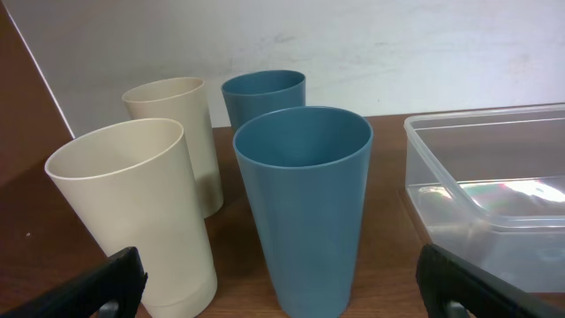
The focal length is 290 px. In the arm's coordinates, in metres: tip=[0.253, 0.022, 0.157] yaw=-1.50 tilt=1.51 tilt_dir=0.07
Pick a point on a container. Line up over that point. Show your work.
Container: at (485, 157)
Spot straight below the gripper: below the image
Offset right in the image ≈ 0.248 m
Offset up in the image ≈ 0.250 m
Image right, in the arm's axes = (cos(yaw), sin(yaw)) = (cos(-1.50), sin(-1.50)) = (0.071, -0.997)
Image up, in the arm's axes = (-sin(yaw), cos(yaw)) = (0.997, 0.071)
Move = offset right × image right + offset up × image up = 0.248 × (0.071, -0.997) + 0.250 × (0.997, 0.071) = (0.267, -0.230) m
Target = tip + move = (0.253, 0.022) + (0.267, -0.230) = (0.520, -0.208) m
Length of the move = √(0.267² + (-0.230)²) = 0.352 m
Lined up to begin with (within 0.02 m)? 0.352 ≥ 0.02, so no
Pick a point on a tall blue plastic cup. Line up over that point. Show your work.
Tall blue plastic cup: at (303, 145)
Spot straight below the gripper: below the image
Offset right in the image ≈ 0.015 m
Offset up in the image ≈ 0.148 m
Image right, in the arm's axes = (cos(yaw), sin(yaw)) = (cos(-1.50), sin(-1.50)) = (0.071, -0.997)
Image up, in the arm's axes = (-sin(yaw), cos(yaw)) = (0.997, 0.071)
Move = offset right × image right + offset up × image up = 0.015 × (0.071, -0.997) + 0.148 × (0.997, 0.071) = (0.149, -0.004) m
Target = tip + move = (0.253, 0.022) + (0.149, -0.004) = (0.402, 0.018) m
Length of the move = √(0.149² + (-0.004)²) = 0.149 m
Lined up to begin with (within 0.02 m)? 0.149 ≥ 0.02, so no
